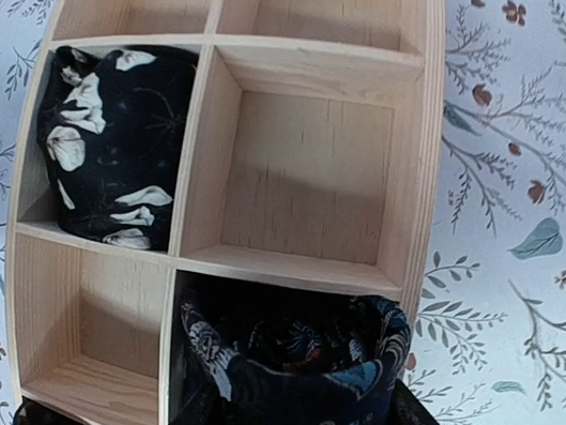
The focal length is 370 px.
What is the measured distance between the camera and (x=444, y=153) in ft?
0.514

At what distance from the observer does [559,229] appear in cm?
15.0

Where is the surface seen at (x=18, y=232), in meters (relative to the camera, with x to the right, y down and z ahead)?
(-0.108, 0.008, 0.122)

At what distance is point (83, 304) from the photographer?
171mm

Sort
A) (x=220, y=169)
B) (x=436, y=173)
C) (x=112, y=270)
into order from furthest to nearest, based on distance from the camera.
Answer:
(x=112, y=270)
(x=220, y=169)
(x=436, y=173)

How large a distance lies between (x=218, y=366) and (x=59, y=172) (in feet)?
0.308

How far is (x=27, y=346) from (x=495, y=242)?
0.728 ft

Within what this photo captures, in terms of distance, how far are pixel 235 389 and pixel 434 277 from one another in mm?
121

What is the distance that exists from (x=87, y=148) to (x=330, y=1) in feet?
0.433

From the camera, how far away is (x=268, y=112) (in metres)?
0.162

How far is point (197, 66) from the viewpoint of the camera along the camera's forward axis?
119 millimetres

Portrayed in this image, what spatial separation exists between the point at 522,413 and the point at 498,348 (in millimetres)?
50

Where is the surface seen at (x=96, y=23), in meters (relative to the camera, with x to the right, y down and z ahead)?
(-0.091, -0.091, 0.145)

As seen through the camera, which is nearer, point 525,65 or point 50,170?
point 50,170

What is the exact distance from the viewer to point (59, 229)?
0.409 ft

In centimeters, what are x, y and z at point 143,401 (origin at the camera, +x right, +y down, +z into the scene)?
(-6.3, 8.4, 14.0)

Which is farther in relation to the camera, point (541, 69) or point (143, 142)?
point (541, 69)

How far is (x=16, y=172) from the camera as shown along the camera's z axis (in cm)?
12.1

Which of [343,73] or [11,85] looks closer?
[343,73]

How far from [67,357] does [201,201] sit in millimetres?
119

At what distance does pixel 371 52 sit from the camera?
4.21 inches

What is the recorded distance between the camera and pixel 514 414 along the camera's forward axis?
0.495ft

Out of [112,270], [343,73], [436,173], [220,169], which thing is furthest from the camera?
[112,270]
